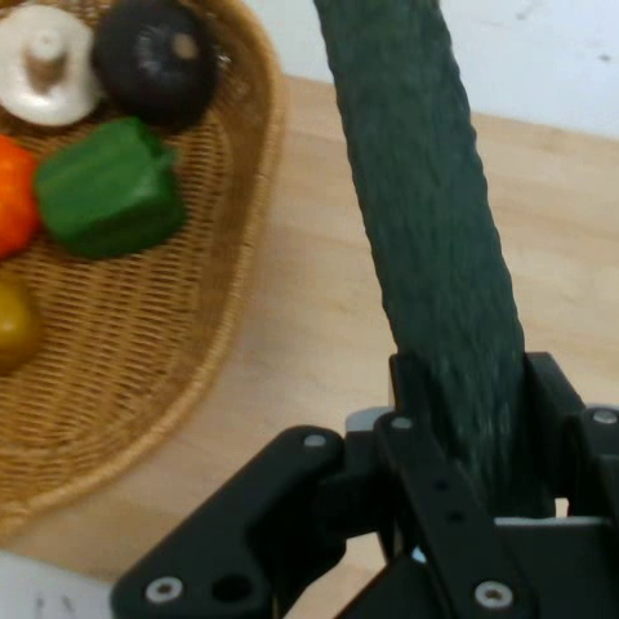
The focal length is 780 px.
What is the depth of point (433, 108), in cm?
19.6
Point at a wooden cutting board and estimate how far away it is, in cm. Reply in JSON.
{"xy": [605, 258], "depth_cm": 49.6}
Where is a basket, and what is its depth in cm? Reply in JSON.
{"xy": [102, 374], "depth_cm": 47.8}
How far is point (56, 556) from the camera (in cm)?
44.0
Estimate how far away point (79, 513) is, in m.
0.449
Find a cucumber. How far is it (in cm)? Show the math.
Location: (431, 246)
Endpoints: (375, 271), (500, 241)
Apparent span = √((500 − 375)² + (271 − 241)²) = 129 px
Real span ≈ 3.2 cm
Distance from the camera = focal length × real span ÷ apparent span = 780 × 3.2 ÷ 129 = 19.3 cm
